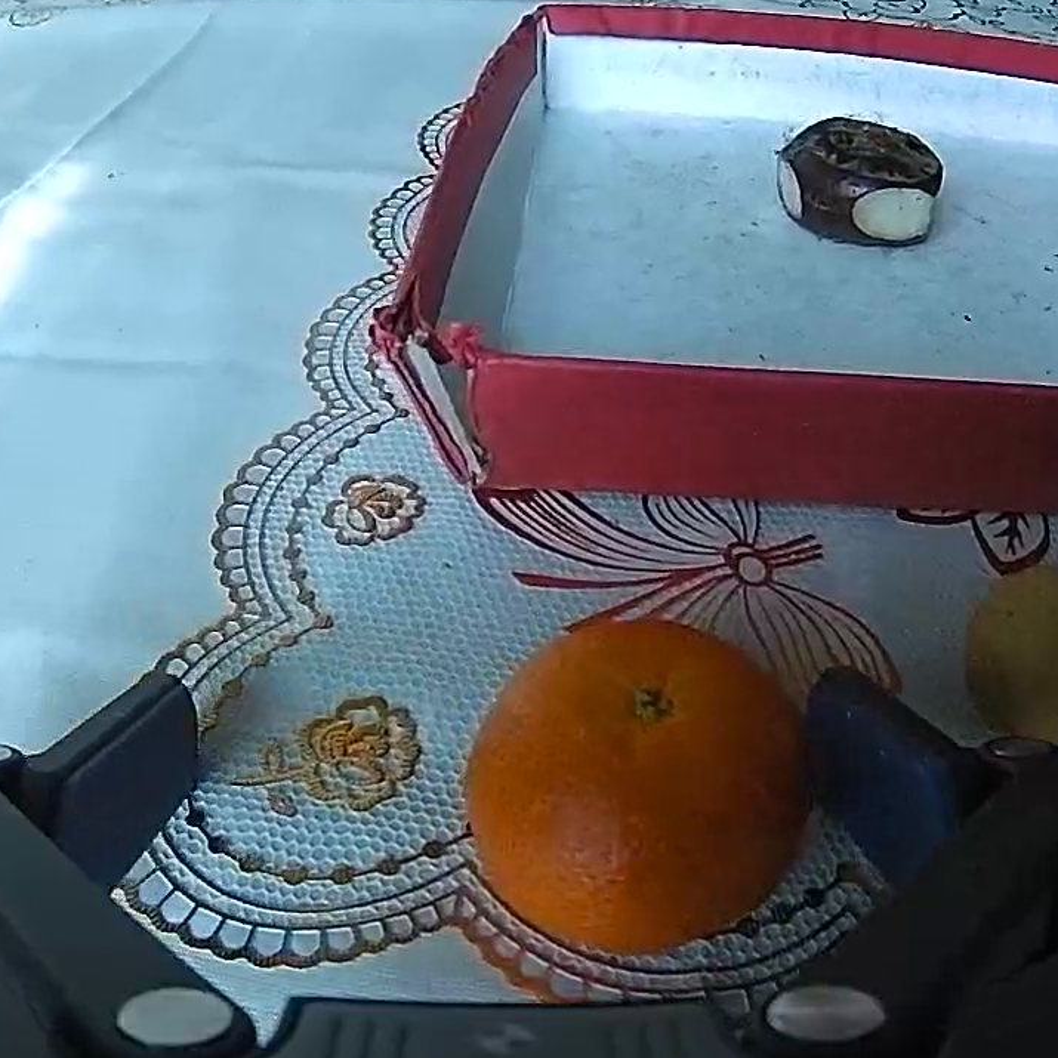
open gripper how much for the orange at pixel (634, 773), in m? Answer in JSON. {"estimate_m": 0.042}
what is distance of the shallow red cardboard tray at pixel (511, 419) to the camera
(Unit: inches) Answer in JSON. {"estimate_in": 7.2}
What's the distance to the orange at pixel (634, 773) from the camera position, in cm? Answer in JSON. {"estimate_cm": 12.1}
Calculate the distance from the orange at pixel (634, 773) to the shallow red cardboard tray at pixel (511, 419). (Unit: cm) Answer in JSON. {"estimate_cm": 7.4}
